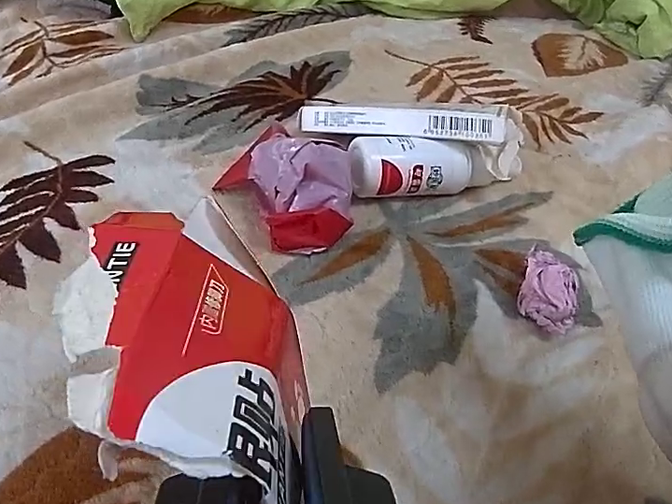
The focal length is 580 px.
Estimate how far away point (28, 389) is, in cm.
19.1
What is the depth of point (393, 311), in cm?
22.9
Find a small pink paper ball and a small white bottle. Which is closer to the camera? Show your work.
Small pink paper ball: pixel (551, 288), depth ≈ 22.0 cm
Small white bottle: pixel (414, 169), depth ≈ 27.0 cm
Comparison: 22.0 < 27.0
Closer to the camera: small pink paper ball
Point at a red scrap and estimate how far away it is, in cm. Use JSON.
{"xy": [302, 193], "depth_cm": 24.6}
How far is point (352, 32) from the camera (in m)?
0.474
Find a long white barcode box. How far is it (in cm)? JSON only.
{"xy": [409, 120], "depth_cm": 27.9}
